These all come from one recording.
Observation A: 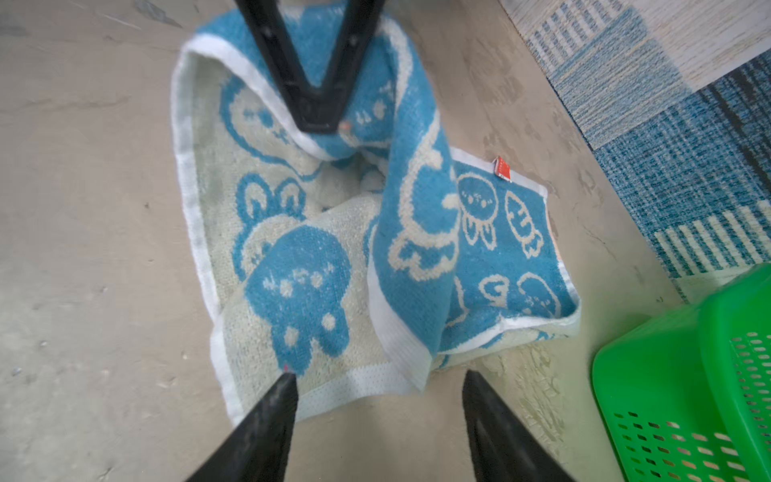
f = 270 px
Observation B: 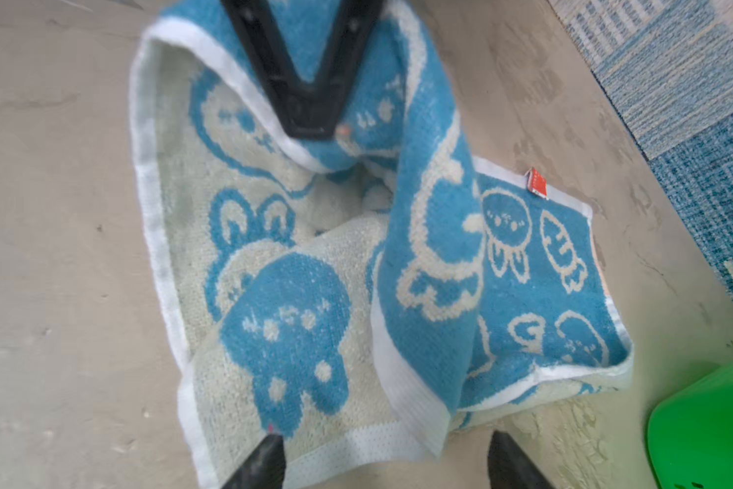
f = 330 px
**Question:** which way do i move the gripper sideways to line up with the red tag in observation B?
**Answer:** Right

